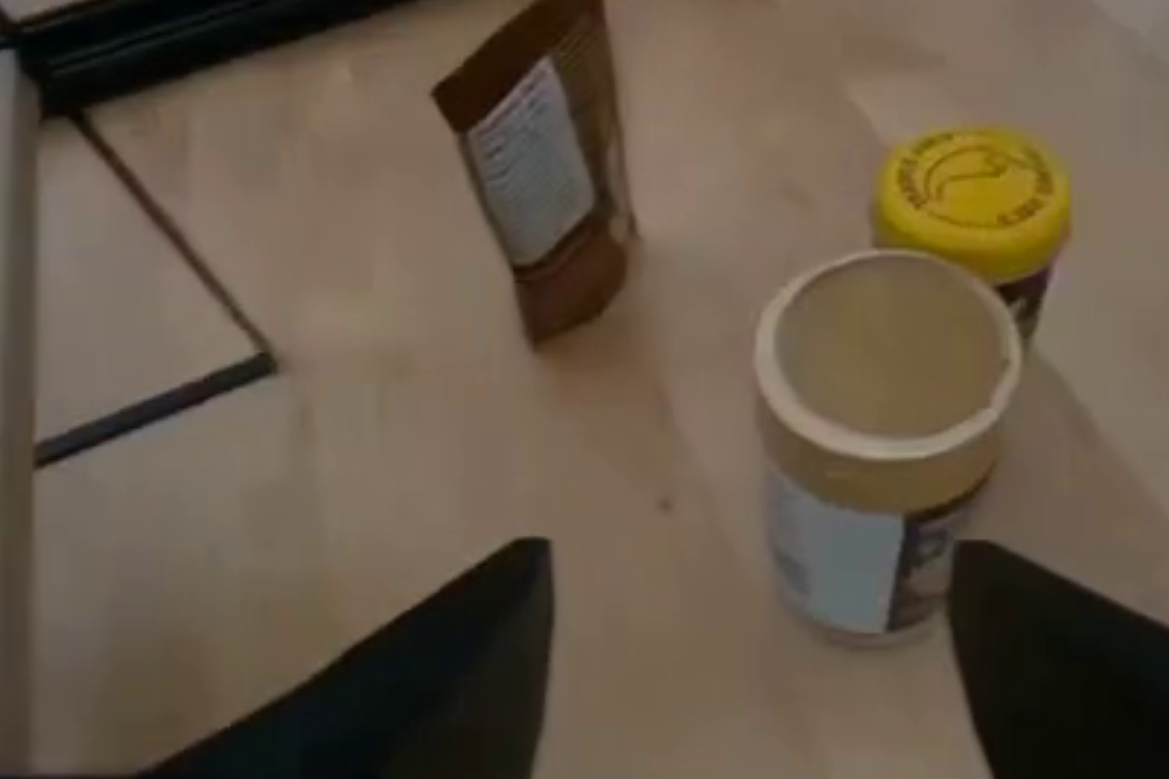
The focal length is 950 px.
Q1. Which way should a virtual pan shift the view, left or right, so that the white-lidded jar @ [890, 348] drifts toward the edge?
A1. left

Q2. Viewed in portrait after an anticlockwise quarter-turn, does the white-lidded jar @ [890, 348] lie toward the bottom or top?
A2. top

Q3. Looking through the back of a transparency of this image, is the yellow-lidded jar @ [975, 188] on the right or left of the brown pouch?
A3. left

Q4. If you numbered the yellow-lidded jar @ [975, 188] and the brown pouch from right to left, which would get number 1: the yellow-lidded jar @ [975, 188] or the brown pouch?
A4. the yellow-lidded jar

